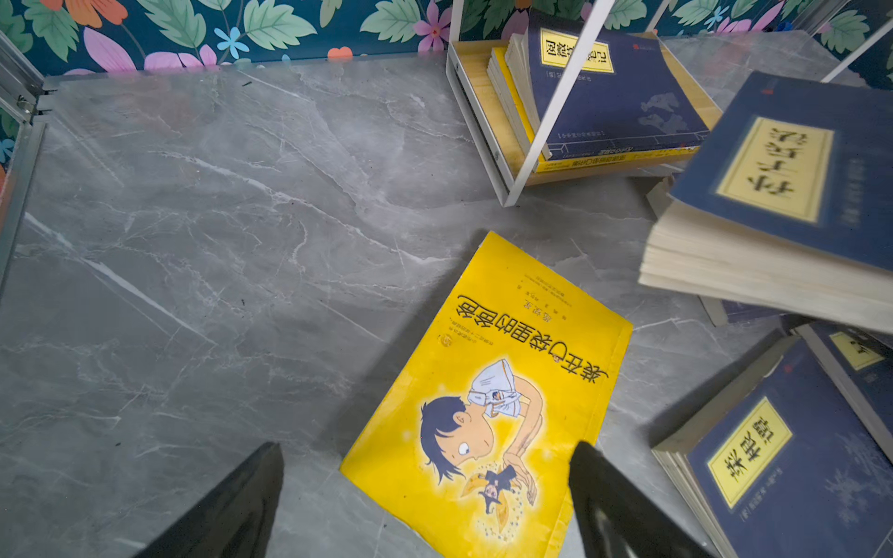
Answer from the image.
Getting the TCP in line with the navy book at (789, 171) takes 164 millimetres right and 66 millimetres up.
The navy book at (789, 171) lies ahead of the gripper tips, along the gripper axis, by 83 millimetres.
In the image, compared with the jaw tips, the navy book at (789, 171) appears higher.
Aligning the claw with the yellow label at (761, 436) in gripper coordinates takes 253 millimetres right and 115 millimetres down.
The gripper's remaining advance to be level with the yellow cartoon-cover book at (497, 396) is 106 millimetres.
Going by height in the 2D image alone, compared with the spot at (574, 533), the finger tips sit higher.
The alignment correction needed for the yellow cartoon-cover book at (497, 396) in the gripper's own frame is 52 millimetres right and 84 millimetres down.
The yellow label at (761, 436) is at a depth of 235 millimetres.
